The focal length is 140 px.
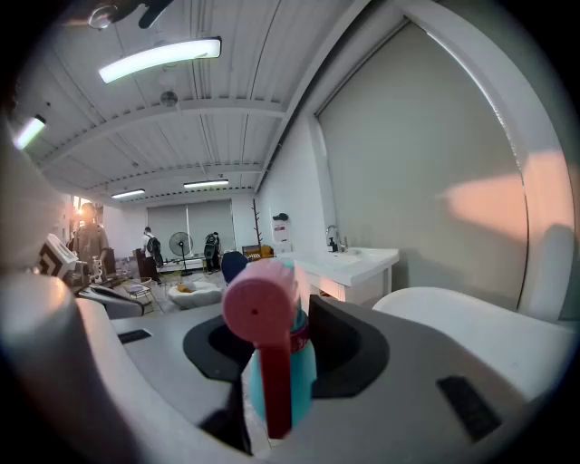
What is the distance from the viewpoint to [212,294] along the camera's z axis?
1859mm

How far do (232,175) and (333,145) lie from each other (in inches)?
135.82

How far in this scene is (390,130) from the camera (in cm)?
78.7

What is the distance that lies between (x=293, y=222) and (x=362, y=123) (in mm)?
1712

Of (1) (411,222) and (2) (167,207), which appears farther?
(2) (167,207)

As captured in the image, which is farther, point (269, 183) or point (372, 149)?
point (269, 183)

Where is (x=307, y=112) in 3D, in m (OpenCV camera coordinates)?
(0.243, -1.593, 1.538)

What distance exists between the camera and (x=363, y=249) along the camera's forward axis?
40.51 inches

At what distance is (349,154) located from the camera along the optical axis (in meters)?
1.231

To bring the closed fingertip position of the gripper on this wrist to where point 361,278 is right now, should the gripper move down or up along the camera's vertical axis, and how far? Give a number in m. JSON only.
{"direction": "down", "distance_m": 0.190}

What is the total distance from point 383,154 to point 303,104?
1.444 m

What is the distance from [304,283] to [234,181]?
4.458 m

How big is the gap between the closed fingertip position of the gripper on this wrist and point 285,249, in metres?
2.373

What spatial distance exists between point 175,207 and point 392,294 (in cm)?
620.7

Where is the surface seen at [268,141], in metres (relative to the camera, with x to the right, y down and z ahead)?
(-0.451, -1.845, 2.598)

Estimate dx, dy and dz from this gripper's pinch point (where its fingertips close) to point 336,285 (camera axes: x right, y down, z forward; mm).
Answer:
(247, 242, 545)

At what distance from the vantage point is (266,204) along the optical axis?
163.07 inches

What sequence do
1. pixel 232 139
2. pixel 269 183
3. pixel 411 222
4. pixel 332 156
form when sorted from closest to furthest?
pixel 411 222, pixel 332 156, pixel 232 139, pixel 269 183

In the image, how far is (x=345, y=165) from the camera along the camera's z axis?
1302 millimetres

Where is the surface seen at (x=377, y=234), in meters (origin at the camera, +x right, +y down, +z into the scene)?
(0.746, 0.048, 1.049)

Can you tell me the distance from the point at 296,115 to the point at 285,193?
1362mm

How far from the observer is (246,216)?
504.3 centimetres

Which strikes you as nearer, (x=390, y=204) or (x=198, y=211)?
(x=390, y=204)

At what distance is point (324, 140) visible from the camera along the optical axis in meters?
1.549

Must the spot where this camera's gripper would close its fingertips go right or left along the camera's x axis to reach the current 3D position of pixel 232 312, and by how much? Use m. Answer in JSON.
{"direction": "left", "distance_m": 0.020}

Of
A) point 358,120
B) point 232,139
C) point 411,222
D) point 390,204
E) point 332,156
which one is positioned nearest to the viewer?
point 411,222

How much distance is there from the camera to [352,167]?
1.227 m
